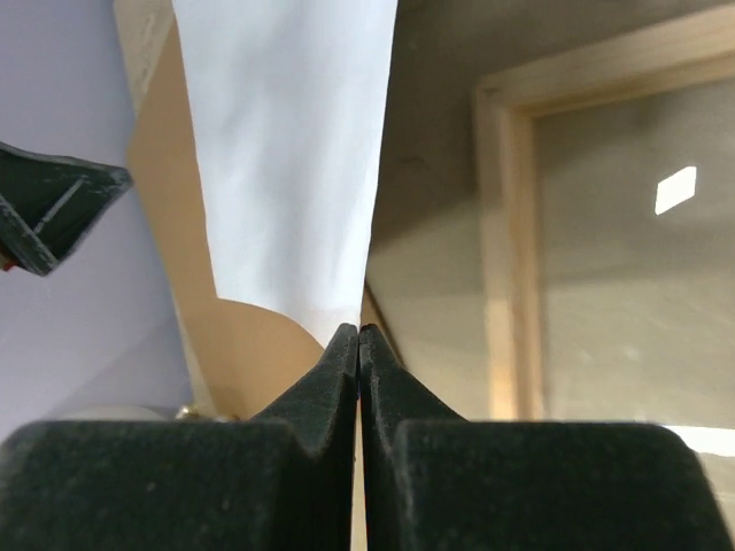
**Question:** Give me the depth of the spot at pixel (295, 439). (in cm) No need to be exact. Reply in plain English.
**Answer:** About 4 cm.

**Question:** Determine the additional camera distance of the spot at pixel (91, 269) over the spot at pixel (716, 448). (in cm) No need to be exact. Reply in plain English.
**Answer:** Estimated 38 cm.

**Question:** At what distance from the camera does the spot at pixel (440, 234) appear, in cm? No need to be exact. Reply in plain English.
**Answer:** I'd estimate 28 cm.

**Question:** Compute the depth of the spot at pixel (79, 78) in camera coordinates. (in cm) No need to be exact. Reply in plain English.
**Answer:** Estimated at 59 cm.

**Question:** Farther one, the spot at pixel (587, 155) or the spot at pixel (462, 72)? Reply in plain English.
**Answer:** The spot at pixel (462, 72) is deeper.

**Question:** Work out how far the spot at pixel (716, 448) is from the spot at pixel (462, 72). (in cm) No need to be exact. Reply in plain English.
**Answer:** I'd say 21 cm.

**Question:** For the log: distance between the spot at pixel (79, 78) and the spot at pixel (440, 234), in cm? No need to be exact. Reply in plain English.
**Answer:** Around 54 cm.

